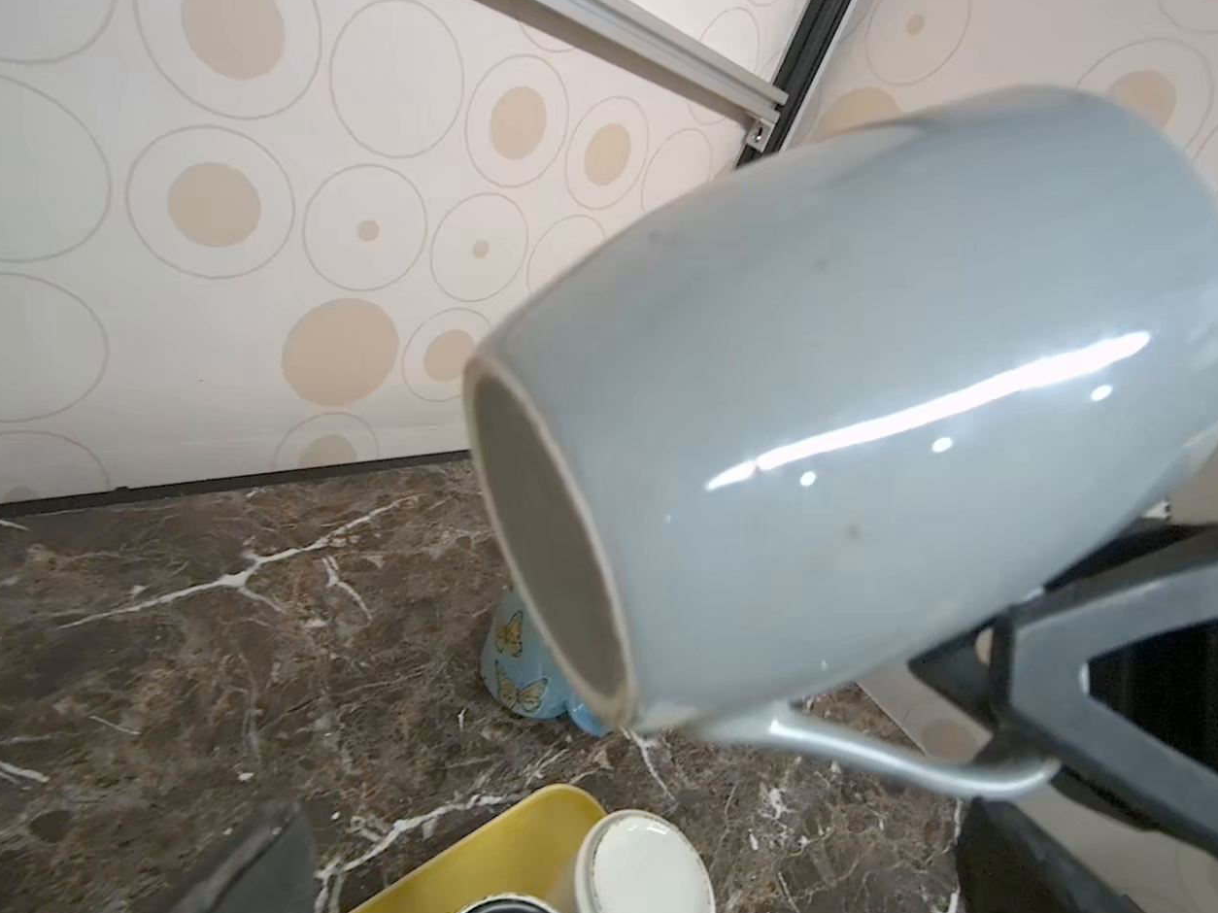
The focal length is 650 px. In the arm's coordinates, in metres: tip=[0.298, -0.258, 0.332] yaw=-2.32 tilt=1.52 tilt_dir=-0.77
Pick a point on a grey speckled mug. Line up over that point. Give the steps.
Grey speckled mug: at (863, 386)
Spot straight below the gripper: (633, 847)
Gap right in the image ≈ 0.000 m
Gap up in the image ≈ 0.011 m
Image right, in the arm's axes = (cos(yaw), sin(yaw)) = (cos(-2.32), sin(-2.32)) = (-0.681, -0.732)
Image up, in the arm's axes = (-sin(yaw), cos(yaw)) = (0.732, -0.681)
Move = gap right · image right + gap up · image up = 0.000 · (-0.681, -0.732) + 0.011 · (0.732, -0.681) = (0.008, -0.007) m
New position = tip + move = (0.298, -0.258) + (0.008, -0.007) = (0.306, -0.265) m
Distance to move = √(0.008² + (-0.007)²) = 0.011 m
Lined up before moving (within 0.02 m)? 0.011 < 0.02, so yes
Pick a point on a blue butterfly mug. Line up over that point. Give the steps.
Blue butterfly mug: at (526, 685)
Spot straight below the gripper: (633, 847)
Gap right in the image ≈ 0.036 m, after correcting for the viewing angle (in raw pixels, the point is left of the landing spot)
Gap up in the image ≈ 0.284 m
Image right, in the arm's axes = (cos(yaw), sin(yaw)) = (cos(-2.32), sin(-2.32)) = (-0.681, -0.732)
Image up, in the arm's axes = (-sin(yaw), cos(yaw)) = (0.732, -0.681)
Move = gap right · image right + gap up · image up = 0.036 · (-0.681, -0.732) + 0.284 · (0.732, -0.681) = (0.183, -0.220) m
New position = tip + move = (0.298, -0.258) + (0.183, -0.220) = (0.481, -0.478) m
Distance to move = √(0.183² + (-0.220)²) = 0.286 m
Lined up before moving (within 0.02 m)? 0.286 ≥ 0.02, so no
